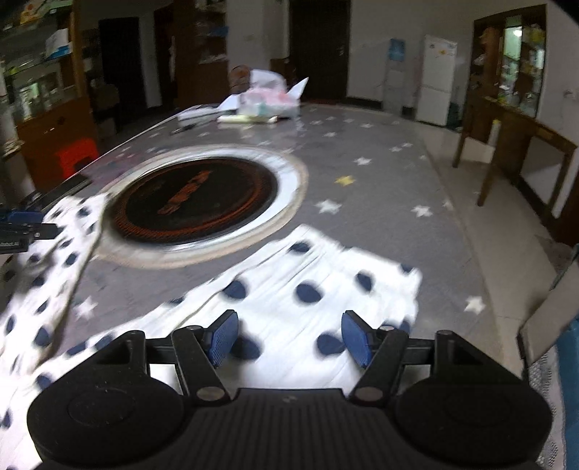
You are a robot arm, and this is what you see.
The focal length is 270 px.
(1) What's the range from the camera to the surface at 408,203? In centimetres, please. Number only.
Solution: 30
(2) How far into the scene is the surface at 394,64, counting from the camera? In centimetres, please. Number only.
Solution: 330
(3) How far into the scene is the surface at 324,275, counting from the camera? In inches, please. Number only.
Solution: 8
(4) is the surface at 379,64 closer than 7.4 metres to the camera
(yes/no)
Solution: Yes
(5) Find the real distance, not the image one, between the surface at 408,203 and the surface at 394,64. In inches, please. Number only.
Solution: 176
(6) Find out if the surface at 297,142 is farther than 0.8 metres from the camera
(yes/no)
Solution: No
